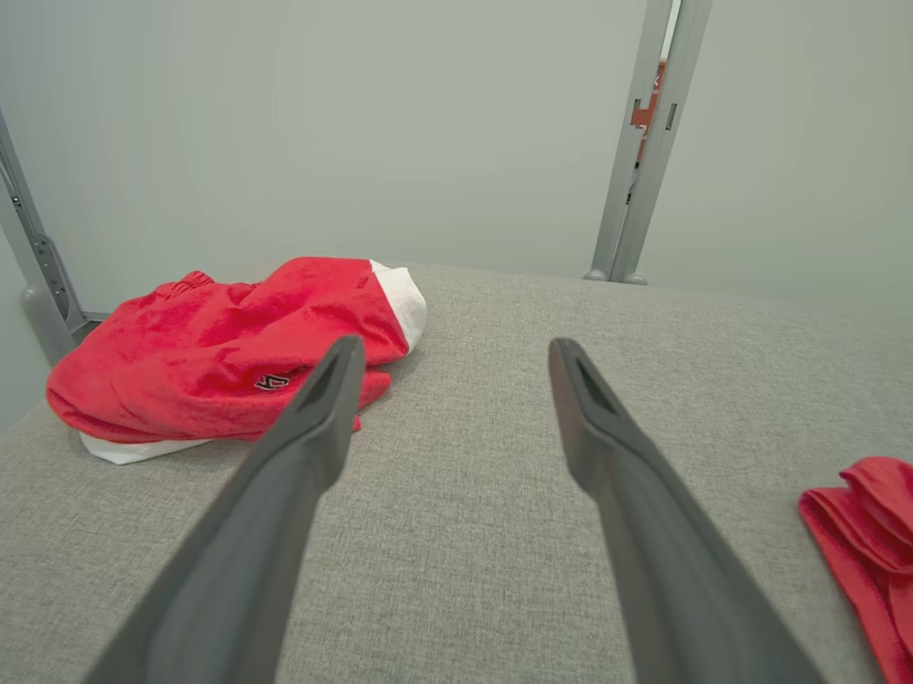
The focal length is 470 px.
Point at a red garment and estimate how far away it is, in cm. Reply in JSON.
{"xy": [190, 369], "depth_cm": 22.8}
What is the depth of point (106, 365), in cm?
26.0
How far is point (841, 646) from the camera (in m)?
0.17
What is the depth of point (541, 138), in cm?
67.4
